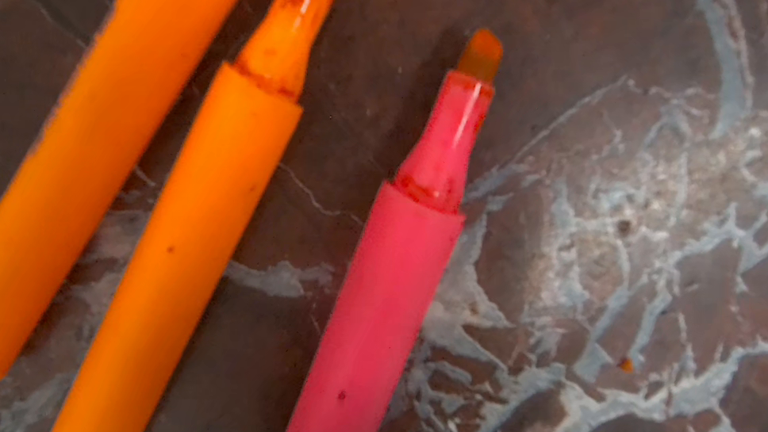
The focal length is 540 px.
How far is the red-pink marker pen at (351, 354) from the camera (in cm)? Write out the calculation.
Actual span ≈ 1.5 cm
Opposite edges: (320, 342), (401, 374)
Span in pixels = sqrt((401 - 320)^2 + (374 - 342)^2) = 87 px
Distance from the camera = focal length * actual span / span in pixels = 540 * 1.5 / 87 = 9.3 cm
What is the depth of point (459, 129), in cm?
8.5
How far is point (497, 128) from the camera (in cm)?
9.4
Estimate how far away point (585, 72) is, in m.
0.091
